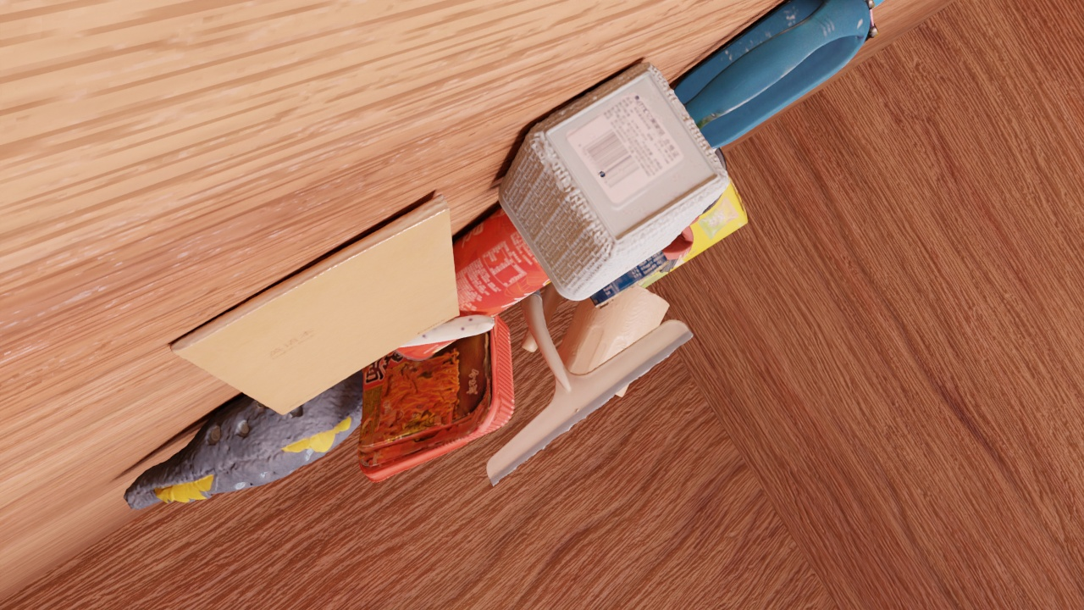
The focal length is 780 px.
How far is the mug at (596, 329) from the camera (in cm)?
77.9
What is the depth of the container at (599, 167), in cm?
43.1
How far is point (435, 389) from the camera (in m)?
0.695
